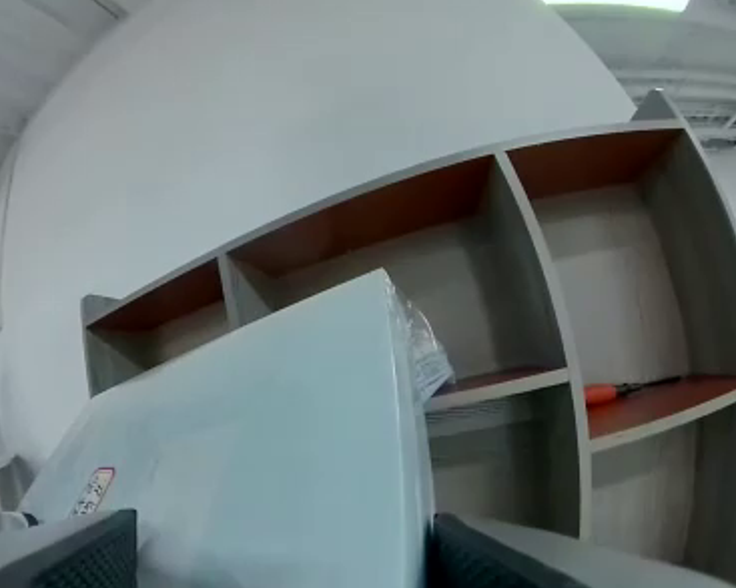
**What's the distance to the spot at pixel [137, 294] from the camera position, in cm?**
34.8

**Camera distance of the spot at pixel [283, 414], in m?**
0.088

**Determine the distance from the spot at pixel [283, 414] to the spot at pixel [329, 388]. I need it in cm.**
1.7

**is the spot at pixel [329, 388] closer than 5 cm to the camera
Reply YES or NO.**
NO

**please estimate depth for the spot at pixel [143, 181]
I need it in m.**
0.591

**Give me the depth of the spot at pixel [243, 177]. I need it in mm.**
519

